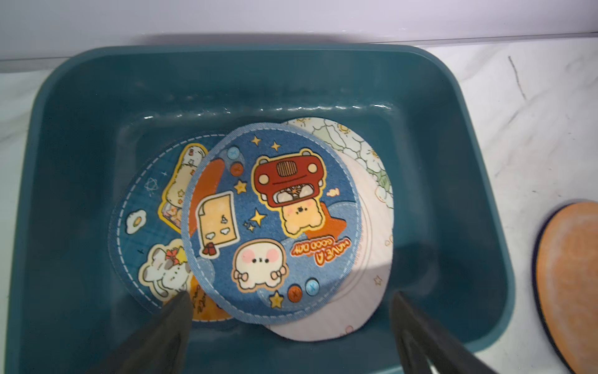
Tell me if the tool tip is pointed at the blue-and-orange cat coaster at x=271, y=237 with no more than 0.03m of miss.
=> no
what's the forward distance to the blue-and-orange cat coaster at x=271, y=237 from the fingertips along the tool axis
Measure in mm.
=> 94mm
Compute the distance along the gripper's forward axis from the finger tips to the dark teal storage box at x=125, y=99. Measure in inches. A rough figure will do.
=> 6in
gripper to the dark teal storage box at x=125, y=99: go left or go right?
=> left
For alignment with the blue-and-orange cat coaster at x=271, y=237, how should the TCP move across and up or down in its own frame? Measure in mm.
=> left: 23mm, down: 43mm
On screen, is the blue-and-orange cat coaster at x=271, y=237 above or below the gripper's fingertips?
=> above
